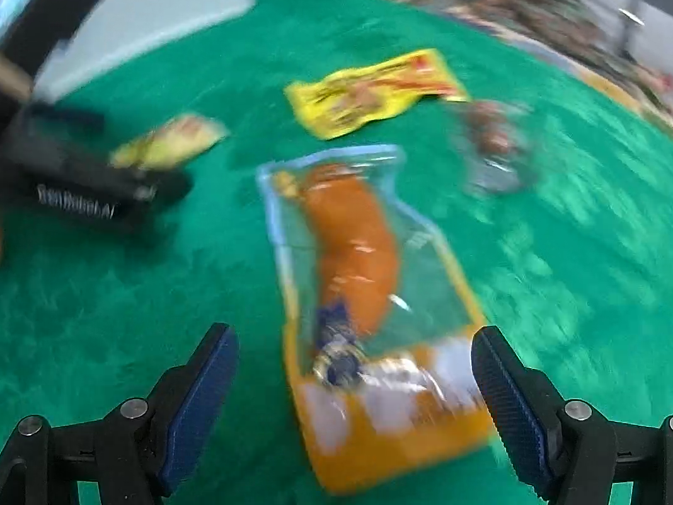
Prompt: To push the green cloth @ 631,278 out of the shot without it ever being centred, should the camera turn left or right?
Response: Left.

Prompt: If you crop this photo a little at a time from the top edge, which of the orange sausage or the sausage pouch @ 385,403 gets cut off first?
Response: The orange sausage.

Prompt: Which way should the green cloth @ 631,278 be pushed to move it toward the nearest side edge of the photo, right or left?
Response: Right.

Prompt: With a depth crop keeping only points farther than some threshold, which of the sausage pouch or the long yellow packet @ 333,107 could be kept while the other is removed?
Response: The long yellow packet.

